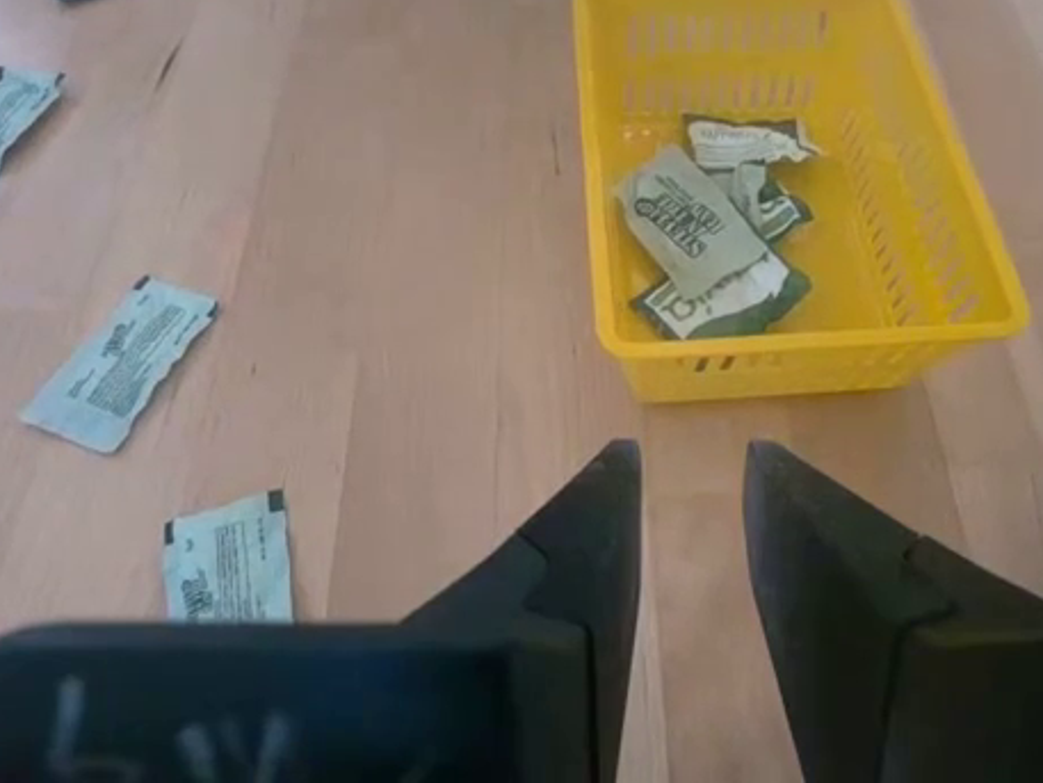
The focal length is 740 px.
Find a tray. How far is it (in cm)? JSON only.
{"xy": [804, 167], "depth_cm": 28.4}
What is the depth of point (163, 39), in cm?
31.9
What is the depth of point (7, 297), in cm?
25.2
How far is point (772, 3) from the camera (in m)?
0.264
